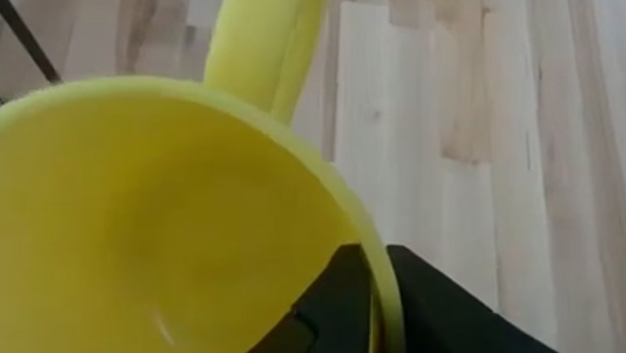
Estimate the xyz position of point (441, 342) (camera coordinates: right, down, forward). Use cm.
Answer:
(1.6, 2.0, 6.6)

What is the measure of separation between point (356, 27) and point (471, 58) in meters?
0.111

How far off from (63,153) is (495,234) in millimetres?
391

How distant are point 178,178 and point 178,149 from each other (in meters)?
0.011

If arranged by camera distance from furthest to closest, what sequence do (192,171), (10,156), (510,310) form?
1. (510,310)
2. (192,171)
3. (10,156)

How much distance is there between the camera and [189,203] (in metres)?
0.145

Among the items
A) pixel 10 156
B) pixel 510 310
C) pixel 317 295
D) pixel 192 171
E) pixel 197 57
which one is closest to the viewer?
pixel 317 295

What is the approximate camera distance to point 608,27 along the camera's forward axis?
0.530 metres

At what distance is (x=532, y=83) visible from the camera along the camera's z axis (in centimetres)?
49.5

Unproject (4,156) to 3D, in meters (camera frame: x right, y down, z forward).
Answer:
(-0.057, -0.004, 0.100)

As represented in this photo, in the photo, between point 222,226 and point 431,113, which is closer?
point 222,226

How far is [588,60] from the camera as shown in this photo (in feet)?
1.679

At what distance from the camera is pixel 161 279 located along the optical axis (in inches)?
5.87

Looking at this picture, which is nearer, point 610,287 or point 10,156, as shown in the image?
point 10,156

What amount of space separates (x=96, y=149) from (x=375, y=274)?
0.065m

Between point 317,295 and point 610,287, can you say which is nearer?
point 317,295

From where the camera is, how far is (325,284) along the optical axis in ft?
0.279

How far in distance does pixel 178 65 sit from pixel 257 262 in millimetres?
360

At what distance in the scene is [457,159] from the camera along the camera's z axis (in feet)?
1.502

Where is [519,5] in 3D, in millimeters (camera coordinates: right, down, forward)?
(205, -169, 525)

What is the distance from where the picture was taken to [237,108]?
0.089 m

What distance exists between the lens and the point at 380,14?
501 millimetres

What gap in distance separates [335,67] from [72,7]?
24.0 cm
